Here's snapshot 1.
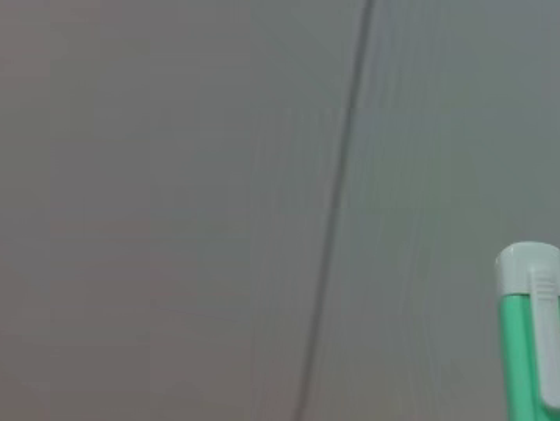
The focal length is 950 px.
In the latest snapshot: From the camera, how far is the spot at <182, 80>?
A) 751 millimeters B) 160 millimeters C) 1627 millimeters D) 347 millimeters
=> D)
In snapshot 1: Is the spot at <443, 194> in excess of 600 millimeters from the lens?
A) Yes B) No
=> B)
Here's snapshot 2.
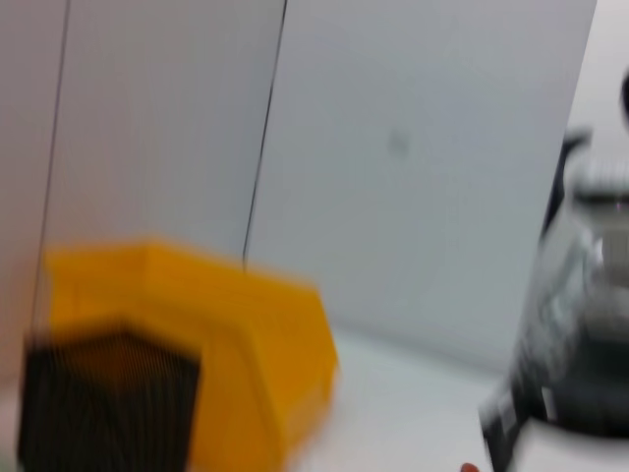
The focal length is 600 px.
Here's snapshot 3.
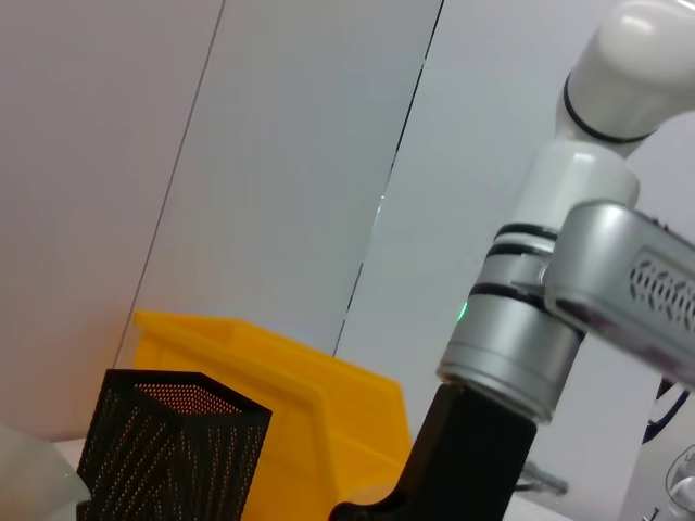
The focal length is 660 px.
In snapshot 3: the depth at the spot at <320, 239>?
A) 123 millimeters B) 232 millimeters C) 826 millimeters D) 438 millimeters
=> C)
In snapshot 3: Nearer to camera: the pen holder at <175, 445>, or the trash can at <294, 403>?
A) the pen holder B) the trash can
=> A)
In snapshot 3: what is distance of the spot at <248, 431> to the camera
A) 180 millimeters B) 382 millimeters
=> B)
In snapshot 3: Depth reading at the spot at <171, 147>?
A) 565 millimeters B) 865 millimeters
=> A)
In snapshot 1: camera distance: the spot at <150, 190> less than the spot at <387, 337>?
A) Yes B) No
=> A)
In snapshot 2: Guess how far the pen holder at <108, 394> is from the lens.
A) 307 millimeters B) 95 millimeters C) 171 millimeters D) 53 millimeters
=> A)
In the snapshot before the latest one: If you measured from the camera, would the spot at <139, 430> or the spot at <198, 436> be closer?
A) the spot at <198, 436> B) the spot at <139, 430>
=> B)
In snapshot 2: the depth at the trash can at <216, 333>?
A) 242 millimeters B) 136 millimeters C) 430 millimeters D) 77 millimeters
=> C)
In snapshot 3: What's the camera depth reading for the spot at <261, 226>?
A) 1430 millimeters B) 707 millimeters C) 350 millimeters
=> B)
